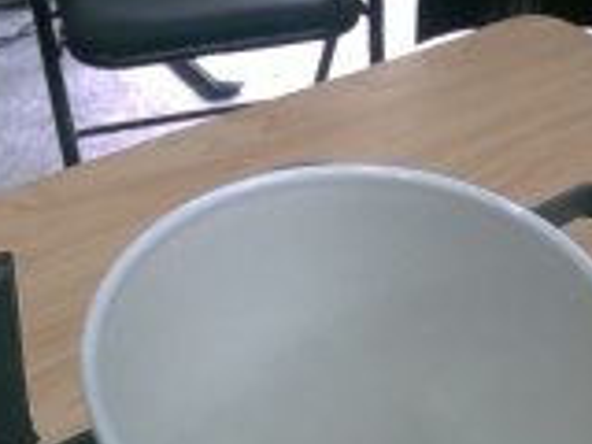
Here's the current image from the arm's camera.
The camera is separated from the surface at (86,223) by 14.5 inches.
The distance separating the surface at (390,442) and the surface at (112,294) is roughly 2.8 inches.
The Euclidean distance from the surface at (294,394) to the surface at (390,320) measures 0.9 inches.
